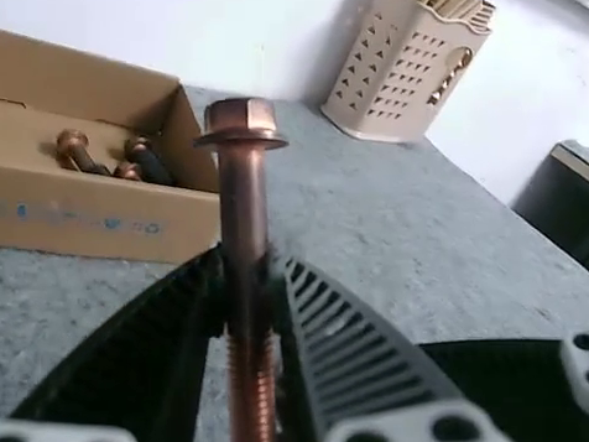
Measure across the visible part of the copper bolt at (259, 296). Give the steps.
True size ≈ 7.0 cm
Edges: (237, 98), (274, 427)
Size in the image = √((274 − 237)² + (427 − 98)²) = 331 px
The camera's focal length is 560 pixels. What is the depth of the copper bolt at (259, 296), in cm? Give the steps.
Depth = focal length × true size ÷ size in the image = 560 × 7.0 ÷ 331 = 11.8 cm
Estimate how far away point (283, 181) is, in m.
0.473
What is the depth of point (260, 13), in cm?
55.6
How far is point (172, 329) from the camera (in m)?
0.100
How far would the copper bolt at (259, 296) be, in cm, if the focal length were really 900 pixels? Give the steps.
Depth = focal length × true size ÷ size in the image = 900 × 7.0 ÷ 331 = 19.0 cm
